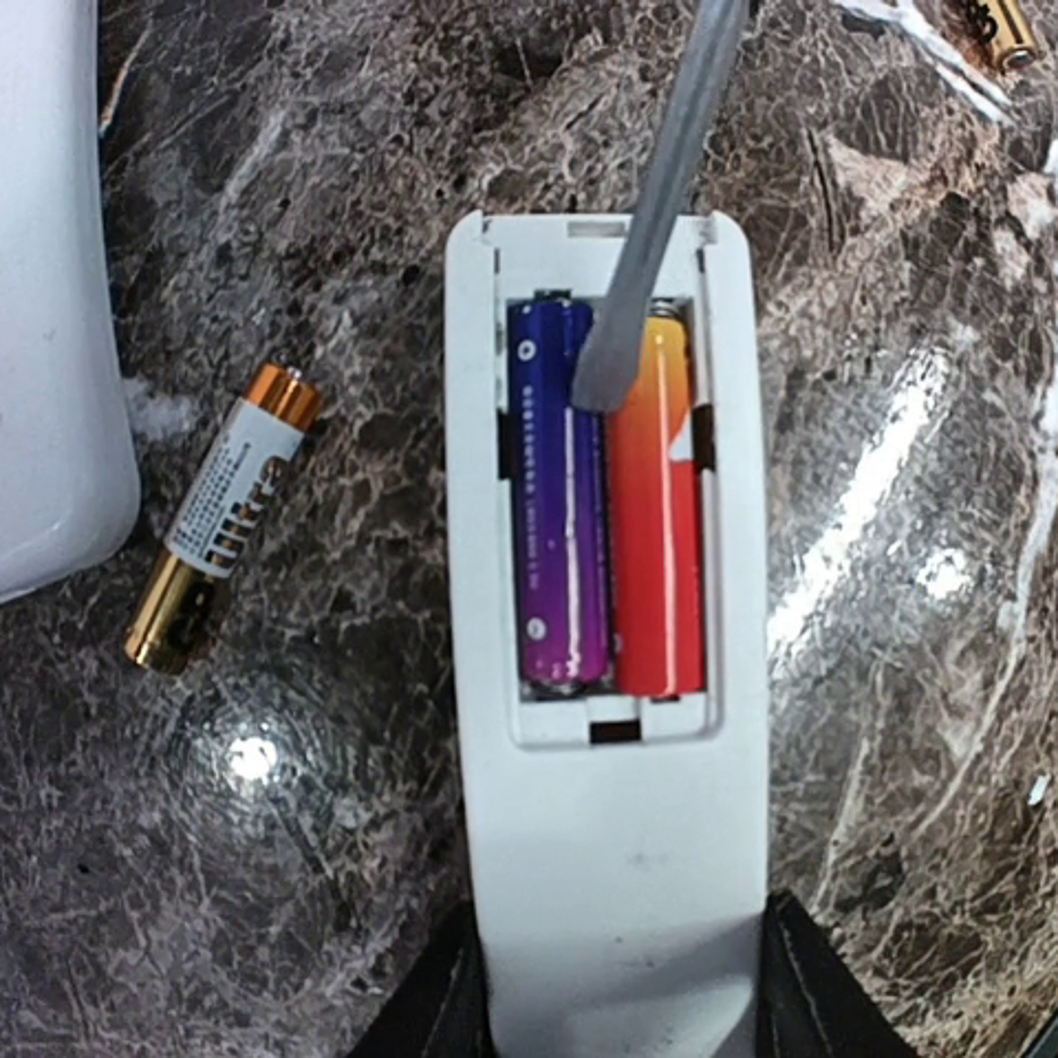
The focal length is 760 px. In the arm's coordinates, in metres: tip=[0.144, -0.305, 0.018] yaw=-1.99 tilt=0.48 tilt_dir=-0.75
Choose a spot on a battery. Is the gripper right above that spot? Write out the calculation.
Battery: pixel (239, 479)
Where the gripper would land: (627, 932)
Error right in the picture ~ -0.048 m
Error up in the picture ~ 0.061 m
Picture right, in the arm's axes = (cos(yaw), sin(yaw)) = (cos(-1.99), sin(-1.99)) = (-0.407, -0.913)
Picture up, in the arm's axes = (-sin(yaw), cos(yaw)) = (0.913, -0.407)
Move = error right * picture right + error up * picture up = -0.048 * (-0.407, -0.913) + 0.061 * (0.913, -0.407) = (0.075, 0.019) m
New position = tip + move = (0.144, -0.305) + (0.075, 0.019) = (0.219, -0.286) m
Distance to move = sqrt(0.075**2 + 0.019**2) = 0.077 m
Lined up (within 0.02 m)? 0.077 >= 0.02, so no
